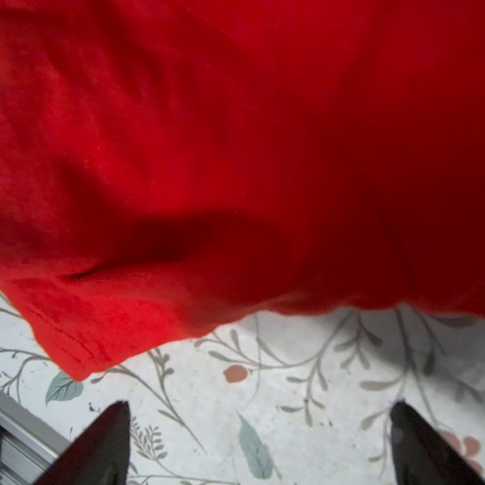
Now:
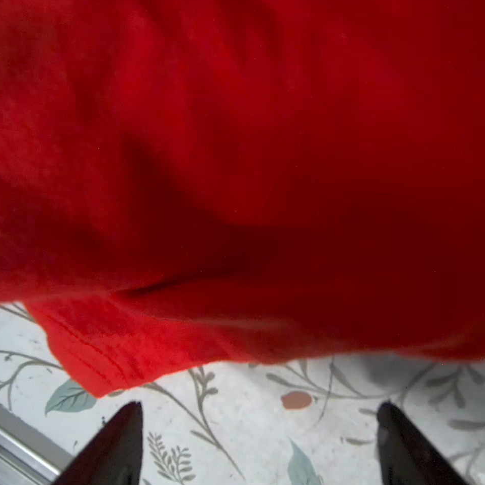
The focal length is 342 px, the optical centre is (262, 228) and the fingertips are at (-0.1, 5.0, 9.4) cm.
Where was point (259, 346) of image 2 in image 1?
[182, 318]
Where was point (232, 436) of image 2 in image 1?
[191, 412]
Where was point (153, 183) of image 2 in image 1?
[84, 189]
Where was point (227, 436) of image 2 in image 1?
[187, 412]
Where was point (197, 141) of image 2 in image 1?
[115, 154]
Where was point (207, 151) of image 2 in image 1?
[123, 161]
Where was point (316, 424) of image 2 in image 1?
[255, 395]
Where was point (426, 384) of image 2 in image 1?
[335, 350]
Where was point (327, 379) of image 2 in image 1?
[256, 352]
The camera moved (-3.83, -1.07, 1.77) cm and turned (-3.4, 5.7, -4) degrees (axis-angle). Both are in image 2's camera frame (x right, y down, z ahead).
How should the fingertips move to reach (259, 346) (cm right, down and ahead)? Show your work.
In image 1: (182, 318)
Lens distortion: small
With the camera's turn undone = (182, 318) rotated by (3.4, -5.7, 4) degrees = (141, 292)
Disparity in x = 141 - 259 = -118 px
Pixels from centre = 141 - 262 = -121 px
Depth = (focal length · move right - pixels from centre · move ahead) / disparity = (342 · (-3.83) - (-121) · 1.77) / (-118) = (-1309.86 - (-214.17)) / (-118) = -1095.69 / (-118) = 9.3 cm
Right of the camera ≈ -0.1 cm
Down from the camera ≈ 3.0 cm
From the fingertips = (right, down, depth) - fingertips = (-0.1, 3.0, 9.3) - (-0.1, 5.0, 9.4) = (0.0, -2.0, -0.1) cm
Would the fingertips close on that exact spot? no
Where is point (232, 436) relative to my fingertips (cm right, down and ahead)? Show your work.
In image 1: (191, 412)
Lens distortion: small
With the camera's turn undone = (191, 412) rotated by (3.4, -5.7, 4) degrees = (145, 385)
Disparity in x = 145 - 232 = -87 px
Pixels from centre = 145 - 262 = -117 px
Depth = (focal length · move right - pixels from centre · move ahead) / disparity = (342 · (-3.83) - (-117) · 1.77) / (-87) = (-1309.86 - (-207.09)) / (-87) = -1102.77 / (-87) = 12.7 cm
Right of the camera ≈ -1.1 cm
Down from the camera ≈ 7.3 cm
From the fingertips = (right, down, depth) - fingertips = (-1.1, 7.3, 12.7) - (-0.1, 5.0, 9.4) = (-1.0, 2.3, 3.3) cm
Would the fingertips close on that exact spot? no
